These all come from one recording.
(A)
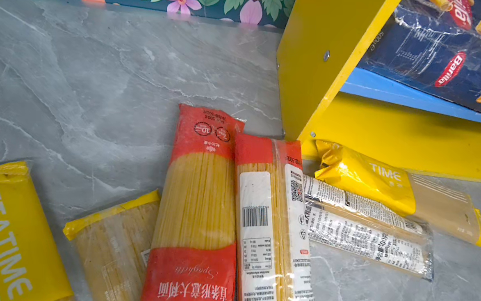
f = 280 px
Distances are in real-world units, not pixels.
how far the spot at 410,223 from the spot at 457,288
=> 121 millimeters
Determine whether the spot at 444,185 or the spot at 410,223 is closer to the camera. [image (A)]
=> the spot at 410,223
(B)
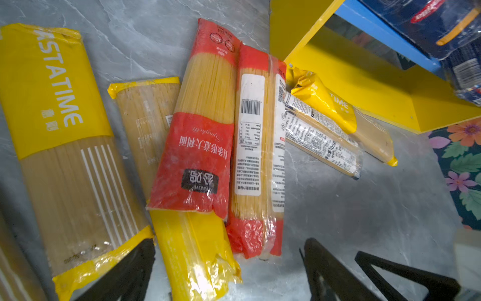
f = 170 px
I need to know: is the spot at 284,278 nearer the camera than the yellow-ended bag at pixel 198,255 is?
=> no
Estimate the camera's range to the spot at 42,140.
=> 161 millimeters
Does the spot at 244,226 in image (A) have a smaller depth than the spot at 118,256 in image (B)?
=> no
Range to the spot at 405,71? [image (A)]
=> 275 millimeters
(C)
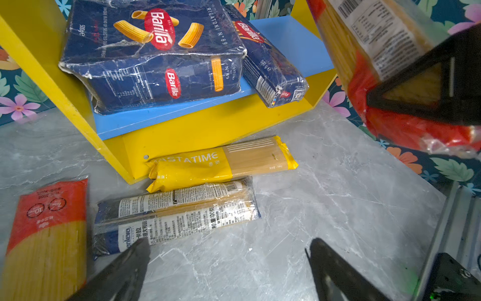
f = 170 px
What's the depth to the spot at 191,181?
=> 300 millimeters
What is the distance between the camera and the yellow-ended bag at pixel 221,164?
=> 328 millimeters
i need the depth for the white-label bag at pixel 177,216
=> 274 millimeters
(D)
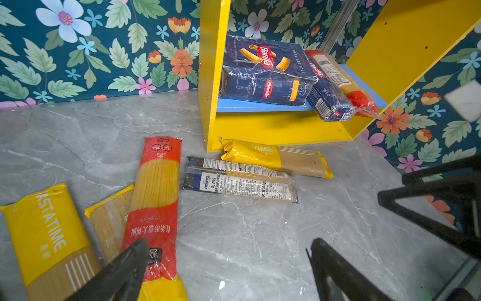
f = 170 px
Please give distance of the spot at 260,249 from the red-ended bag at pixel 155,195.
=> 229 millimeters
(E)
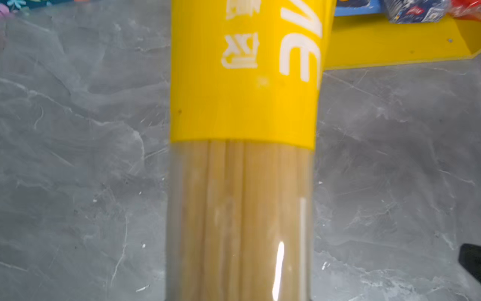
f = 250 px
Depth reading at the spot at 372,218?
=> 399 millimeters
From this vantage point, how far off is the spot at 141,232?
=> 385 millimeters
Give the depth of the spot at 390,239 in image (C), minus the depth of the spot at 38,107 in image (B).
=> 169 millimeters
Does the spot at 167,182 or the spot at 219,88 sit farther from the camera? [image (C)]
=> the spot at 167,182
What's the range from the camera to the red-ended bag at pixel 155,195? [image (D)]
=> 321 millimeters
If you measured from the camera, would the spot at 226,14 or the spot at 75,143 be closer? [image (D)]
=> the spot at 226,14
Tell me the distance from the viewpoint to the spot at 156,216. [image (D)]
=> 292 millimeters
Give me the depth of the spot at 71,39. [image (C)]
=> 183 millimeters
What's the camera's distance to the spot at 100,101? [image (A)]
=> 379 millimeters
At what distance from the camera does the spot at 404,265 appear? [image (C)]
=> 314 millimeters
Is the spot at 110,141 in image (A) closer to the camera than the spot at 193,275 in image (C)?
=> no
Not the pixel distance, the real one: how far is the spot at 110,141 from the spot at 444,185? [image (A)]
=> 520 millimeters
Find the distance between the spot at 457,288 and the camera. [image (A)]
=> 342 millimeters
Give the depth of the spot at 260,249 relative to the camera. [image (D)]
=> 337 millimeters
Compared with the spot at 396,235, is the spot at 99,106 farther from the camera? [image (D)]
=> yes
